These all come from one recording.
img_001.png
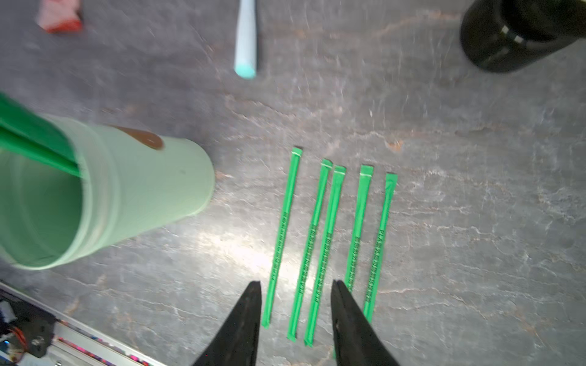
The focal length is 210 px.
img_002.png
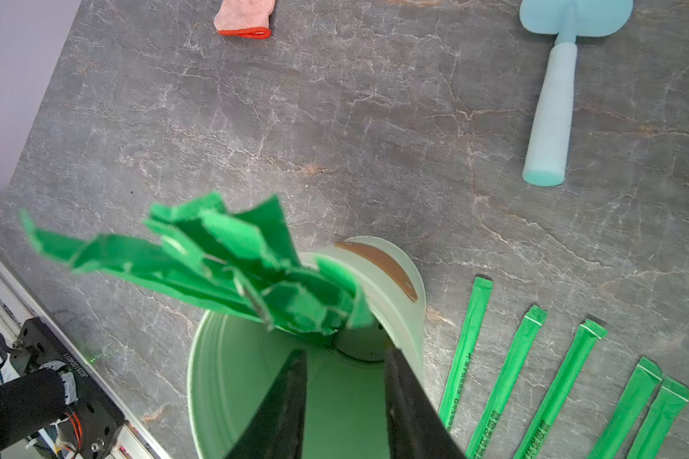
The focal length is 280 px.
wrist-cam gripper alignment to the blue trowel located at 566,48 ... 169 mm right / 92 mm up
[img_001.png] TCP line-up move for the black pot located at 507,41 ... 203 mm right / 110 mm up
